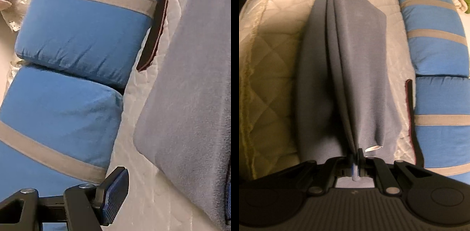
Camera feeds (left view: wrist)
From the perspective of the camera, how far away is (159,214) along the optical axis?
10.39 inches

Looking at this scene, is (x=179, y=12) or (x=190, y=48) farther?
(x=179, y=12)

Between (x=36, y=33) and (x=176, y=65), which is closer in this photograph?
(x=176, y=65)

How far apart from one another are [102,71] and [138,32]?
118mm

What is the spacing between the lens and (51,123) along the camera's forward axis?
0.597 metres

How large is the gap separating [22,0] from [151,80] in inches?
20.29

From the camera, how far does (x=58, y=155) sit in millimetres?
589

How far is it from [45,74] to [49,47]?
6.9 cm

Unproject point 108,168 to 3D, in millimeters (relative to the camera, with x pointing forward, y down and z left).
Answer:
(592, 117, 17)

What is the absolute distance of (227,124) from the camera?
128mm

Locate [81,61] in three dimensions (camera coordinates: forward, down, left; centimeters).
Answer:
(59.2, -11.9, 7.8)

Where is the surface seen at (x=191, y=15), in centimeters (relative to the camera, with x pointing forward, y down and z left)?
(20.7, -8.6, -6.2)

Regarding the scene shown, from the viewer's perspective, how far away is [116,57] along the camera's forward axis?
580mm

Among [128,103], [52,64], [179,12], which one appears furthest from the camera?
[52,64]

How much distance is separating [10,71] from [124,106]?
40.6cm

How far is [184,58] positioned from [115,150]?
38.3 centimetres

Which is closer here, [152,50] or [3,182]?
[152,50]

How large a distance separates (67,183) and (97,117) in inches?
6.49

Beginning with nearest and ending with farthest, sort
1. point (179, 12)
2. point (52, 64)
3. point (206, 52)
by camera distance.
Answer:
point (206, 52), point (179, 12), point (52, 64)

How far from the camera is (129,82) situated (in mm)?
568

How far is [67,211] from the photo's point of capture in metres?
0.087

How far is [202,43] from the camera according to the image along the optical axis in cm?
18.2

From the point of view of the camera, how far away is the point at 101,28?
1.880ft
